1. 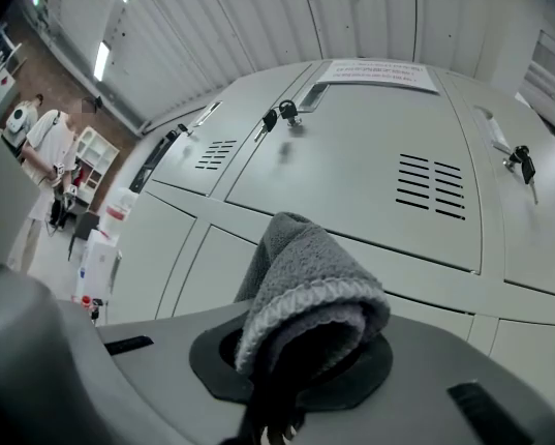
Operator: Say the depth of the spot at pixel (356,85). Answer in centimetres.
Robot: 19.0
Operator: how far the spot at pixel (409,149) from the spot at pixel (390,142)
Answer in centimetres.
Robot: 2.2
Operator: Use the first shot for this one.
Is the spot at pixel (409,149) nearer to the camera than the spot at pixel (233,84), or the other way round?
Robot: spot at pixel (409,149)
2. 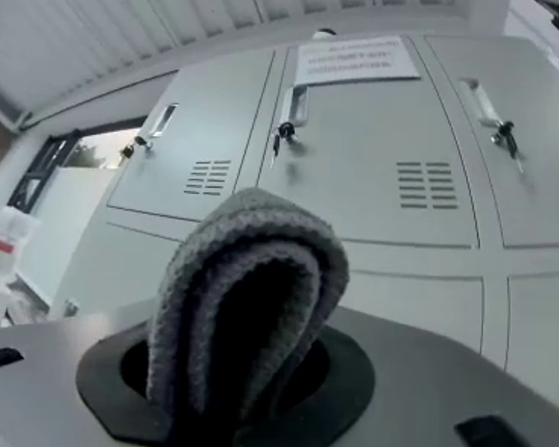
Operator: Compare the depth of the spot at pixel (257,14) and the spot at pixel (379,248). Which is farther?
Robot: spot at pixel (257,14)
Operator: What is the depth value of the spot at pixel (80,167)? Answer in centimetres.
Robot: 180.9
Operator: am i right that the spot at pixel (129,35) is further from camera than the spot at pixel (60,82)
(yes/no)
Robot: No
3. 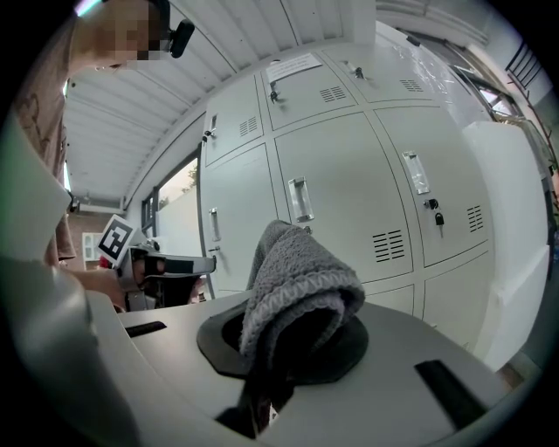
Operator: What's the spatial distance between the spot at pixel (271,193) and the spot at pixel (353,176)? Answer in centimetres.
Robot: 20.5
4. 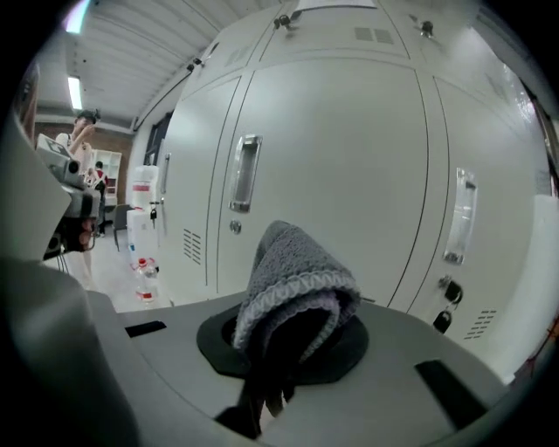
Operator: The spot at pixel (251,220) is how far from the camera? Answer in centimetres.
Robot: 17.5
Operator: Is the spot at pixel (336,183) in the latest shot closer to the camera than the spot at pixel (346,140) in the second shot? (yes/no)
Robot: Yes
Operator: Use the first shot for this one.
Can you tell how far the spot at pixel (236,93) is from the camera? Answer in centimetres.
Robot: 34.9
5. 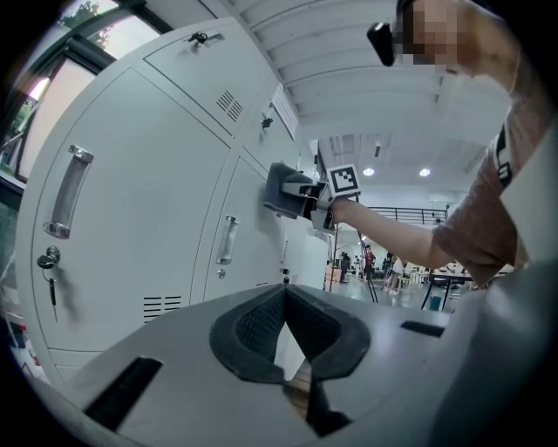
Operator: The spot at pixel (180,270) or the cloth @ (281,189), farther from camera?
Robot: cloth @ (281,189)
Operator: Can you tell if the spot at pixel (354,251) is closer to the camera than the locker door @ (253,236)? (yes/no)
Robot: No
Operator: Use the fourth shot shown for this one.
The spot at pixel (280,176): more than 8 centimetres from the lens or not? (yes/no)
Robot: Yes
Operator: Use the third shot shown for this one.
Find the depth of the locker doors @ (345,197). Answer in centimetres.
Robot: 27.5
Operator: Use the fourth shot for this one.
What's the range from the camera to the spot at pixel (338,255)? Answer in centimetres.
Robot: 13.5
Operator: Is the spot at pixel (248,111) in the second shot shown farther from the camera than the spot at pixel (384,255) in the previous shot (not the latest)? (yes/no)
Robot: Yes
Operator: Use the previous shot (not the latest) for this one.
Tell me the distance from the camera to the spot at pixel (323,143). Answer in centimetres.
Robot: 13.2
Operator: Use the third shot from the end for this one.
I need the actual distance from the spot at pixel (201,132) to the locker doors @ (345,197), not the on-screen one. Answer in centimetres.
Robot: 208.9
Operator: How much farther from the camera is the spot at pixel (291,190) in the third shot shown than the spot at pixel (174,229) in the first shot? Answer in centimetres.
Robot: 11.6
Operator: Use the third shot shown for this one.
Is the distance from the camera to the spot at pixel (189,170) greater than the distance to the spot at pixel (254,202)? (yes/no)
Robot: Yes
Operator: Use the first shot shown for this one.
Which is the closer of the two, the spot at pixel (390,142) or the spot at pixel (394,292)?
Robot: spot at pixel (394,292)
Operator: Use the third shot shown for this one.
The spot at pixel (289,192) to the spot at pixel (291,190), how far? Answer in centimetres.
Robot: 0.6
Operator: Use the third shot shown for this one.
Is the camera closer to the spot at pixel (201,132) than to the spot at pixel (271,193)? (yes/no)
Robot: No
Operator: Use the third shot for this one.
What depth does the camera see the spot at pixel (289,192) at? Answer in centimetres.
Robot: 32.2
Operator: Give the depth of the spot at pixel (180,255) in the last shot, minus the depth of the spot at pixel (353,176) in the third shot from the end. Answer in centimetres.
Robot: -7.9
